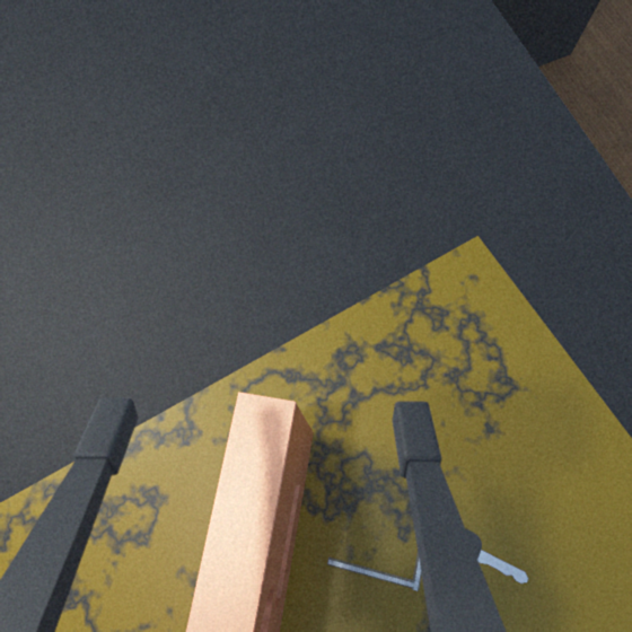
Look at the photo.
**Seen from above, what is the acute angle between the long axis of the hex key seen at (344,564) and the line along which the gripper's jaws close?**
approximately 13°

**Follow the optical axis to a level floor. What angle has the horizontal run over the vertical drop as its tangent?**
approximately 18°

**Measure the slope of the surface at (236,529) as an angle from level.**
approximately 0°

